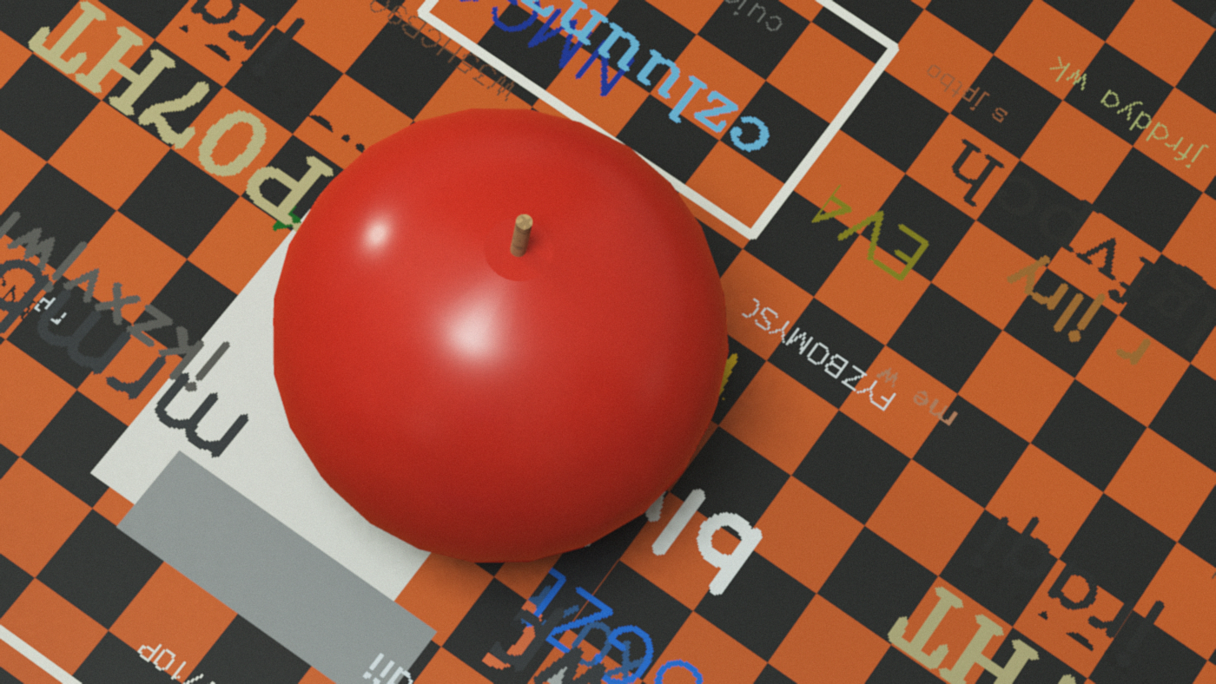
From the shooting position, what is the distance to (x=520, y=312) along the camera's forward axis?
491 millimetres

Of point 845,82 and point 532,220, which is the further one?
point 845,82

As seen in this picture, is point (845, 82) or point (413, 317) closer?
point (413, 317)

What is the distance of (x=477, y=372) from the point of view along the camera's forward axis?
490 mm

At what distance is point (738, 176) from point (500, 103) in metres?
0.04

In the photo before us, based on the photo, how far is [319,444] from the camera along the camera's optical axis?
0.51 meters

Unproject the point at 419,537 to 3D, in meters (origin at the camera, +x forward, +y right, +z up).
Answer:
(0.512, -0.030, -0.031)

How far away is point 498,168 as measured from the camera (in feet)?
1.64

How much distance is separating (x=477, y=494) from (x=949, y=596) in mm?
97

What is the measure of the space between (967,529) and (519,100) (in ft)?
0.36

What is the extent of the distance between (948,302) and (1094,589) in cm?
5.7

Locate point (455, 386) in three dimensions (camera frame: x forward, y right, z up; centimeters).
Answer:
(49.0, -2.3, -0.7)

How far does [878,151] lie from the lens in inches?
22.99

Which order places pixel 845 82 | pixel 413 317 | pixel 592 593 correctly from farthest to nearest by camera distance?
pixel 845 82 → pixel 592 593 → pixel 413 317

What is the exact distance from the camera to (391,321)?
1.617 ft

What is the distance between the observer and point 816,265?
574 mm

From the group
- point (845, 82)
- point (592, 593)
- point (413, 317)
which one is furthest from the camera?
point (845, 82)

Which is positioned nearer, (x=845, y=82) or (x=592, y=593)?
(x=592, y=593)

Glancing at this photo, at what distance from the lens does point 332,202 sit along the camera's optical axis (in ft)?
1.67

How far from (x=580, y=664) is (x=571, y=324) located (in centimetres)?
7.4

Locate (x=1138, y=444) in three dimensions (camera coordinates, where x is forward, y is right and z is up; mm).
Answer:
(567, 93, -18)

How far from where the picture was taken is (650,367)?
0.50 m

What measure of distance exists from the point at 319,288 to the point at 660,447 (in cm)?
5.8
